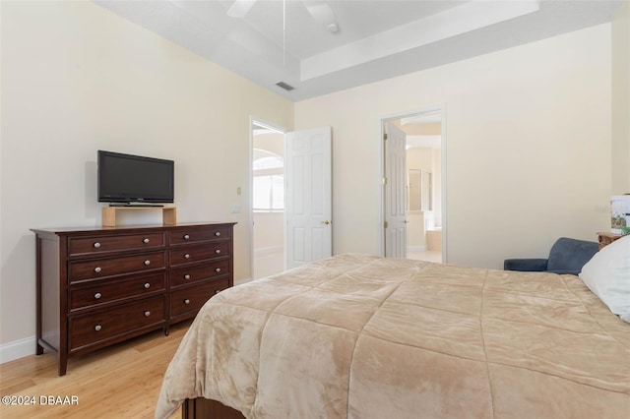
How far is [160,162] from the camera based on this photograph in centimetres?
284

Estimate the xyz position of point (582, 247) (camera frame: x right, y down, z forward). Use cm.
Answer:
(223, 32, 240)

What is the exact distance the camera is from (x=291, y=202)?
15.1 feet

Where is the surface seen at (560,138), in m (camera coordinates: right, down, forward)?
(2.55, -0.74, 2.99)

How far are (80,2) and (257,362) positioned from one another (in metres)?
3.22

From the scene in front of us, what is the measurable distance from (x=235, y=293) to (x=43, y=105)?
2299 millimetres

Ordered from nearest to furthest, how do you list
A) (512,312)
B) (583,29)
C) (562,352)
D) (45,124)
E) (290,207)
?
(562,352), (512,312), (45,124), (583,29), (290,207)

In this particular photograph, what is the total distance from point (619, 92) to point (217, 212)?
4.26 metres

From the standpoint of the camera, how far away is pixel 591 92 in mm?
2865

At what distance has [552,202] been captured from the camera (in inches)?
119

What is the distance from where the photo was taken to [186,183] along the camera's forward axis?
10.7 ft

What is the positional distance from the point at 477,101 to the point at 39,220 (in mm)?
4422

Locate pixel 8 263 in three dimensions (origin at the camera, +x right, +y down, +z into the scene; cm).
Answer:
(-225, 39, 211)

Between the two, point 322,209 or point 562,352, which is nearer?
point 562,352

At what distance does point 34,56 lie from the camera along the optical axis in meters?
2.21

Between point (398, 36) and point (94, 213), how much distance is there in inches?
142

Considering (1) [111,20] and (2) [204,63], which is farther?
(2) [204,63]

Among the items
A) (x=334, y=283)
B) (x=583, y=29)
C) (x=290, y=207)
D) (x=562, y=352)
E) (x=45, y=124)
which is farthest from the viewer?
(x=290, y=207)

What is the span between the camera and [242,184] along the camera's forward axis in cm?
393

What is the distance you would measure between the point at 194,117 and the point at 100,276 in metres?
2.01

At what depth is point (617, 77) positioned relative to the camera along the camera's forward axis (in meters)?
2.66

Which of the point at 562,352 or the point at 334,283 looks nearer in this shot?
the point at 562,352

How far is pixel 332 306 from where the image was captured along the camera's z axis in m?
1.18
